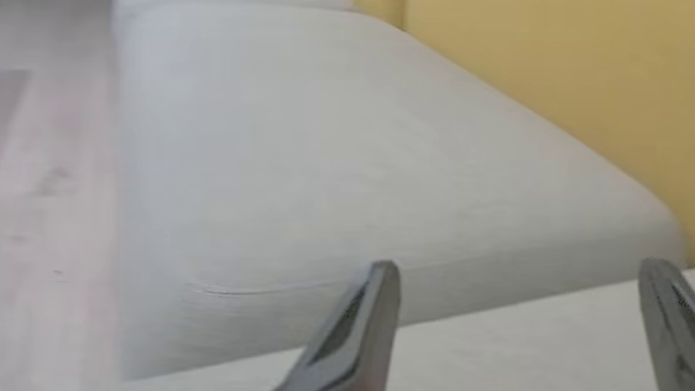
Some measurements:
1. what is distance of the surface at column 444, row 183 to the camera
[cm] Round it.
61 cm
2. what is distance of the surface at column 264, row 230 to the camera
[cm] Round it.
54 cm
3. what is distance of the surface at column 281, row 154 to the camera
[cm] Round it.
66 cm
4. what is distance of the surface at column 48, row 198 to the camera
[cm] Round it.
135 cm
5. what is distance of the surface at column 43, row 129 to the camera
[cm] Round it.
168 cm
6. what is distance of the surface at column 689, row 124 to the camera
[cm] Round it.
66 cm
7. Looking at this photo, what's the depth of the surface at column 329, row 378 in cm? Round it.
8 cm
8. Judging from the image, how far is the surface at column 48, row 198 from the surface at column 43, row 129 in cm? Round it.
40 cm
